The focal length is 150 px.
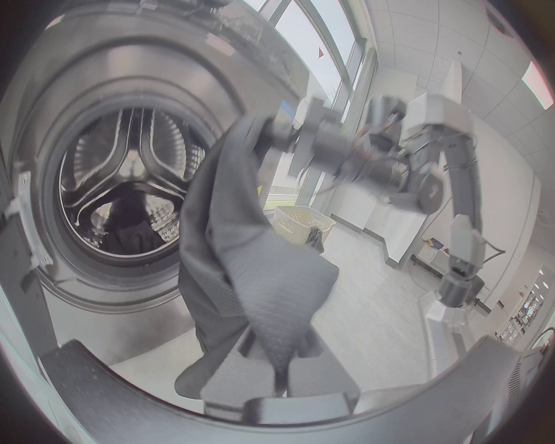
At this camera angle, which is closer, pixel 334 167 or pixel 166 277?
pixel 334 167

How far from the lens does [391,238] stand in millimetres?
1814

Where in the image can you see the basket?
[300, 223]

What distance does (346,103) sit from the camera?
1.653 metres

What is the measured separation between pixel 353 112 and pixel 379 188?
2.413 m

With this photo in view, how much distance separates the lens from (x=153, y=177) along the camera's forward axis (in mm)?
374

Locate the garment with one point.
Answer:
(248, 272)

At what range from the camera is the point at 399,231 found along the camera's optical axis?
5.226 feet

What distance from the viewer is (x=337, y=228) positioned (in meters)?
2.213

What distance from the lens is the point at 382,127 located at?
0.130 m

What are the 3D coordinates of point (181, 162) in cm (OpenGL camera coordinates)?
(-33.3, 20.8, -44.9)

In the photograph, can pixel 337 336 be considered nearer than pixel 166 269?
No

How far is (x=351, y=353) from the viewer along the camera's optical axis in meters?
0.461

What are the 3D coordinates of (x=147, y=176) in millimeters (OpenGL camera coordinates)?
(-395, 139, -355)

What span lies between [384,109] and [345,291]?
999 mm

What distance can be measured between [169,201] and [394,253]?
204.5 cm

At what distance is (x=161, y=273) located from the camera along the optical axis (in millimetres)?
252

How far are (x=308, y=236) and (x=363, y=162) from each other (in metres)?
0.585

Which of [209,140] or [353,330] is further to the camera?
[353,330]
